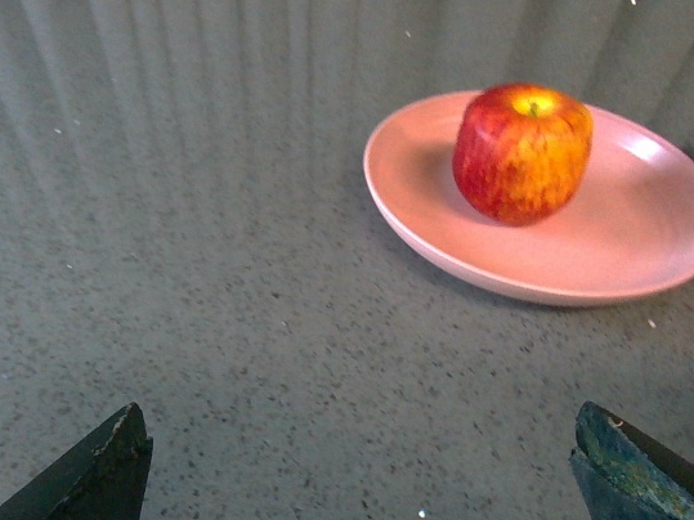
Query: Splitting the image down the middle and listing items per half, on which half's list, left or right, does the apple located at (524, 137) appear?
Result: right
Query: As a diptych made by cutting this image in two, which panel shows the apple located at (524, 137), right or left?
Result: right
Query: Does the plate located at (635, 233) come before or after the image centre in a left-to-right scan?
Result: after
Query: Which half of the frame is the worse place to drop a tool that must not touch the part of the plate located at (635, 233), right or left?
Result: right
